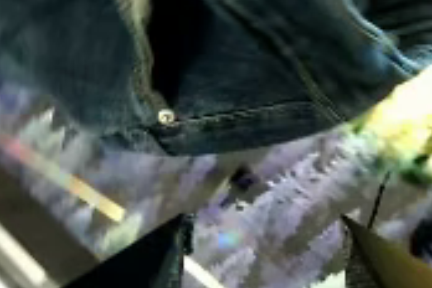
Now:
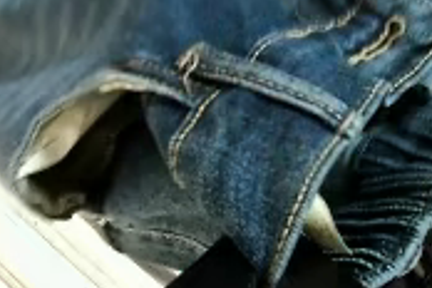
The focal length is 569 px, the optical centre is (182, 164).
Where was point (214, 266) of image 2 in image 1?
on the gripper
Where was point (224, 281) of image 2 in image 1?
on the gripper
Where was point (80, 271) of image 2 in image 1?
out of view
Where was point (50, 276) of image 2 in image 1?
out of view
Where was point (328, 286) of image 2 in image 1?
on the gripper
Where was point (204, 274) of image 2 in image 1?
on the gripper
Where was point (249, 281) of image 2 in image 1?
on the gripper
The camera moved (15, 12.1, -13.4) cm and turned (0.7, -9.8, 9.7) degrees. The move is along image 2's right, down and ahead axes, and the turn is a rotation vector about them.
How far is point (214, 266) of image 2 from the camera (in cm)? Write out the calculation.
Same point in image 1: it moves with the camera, so can't triangulate
Depth: about 12.7 cm
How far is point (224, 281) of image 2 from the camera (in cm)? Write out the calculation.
Same point in image 1: it moves with the camera, so can't triangulate
Depth: about 11.9 cm
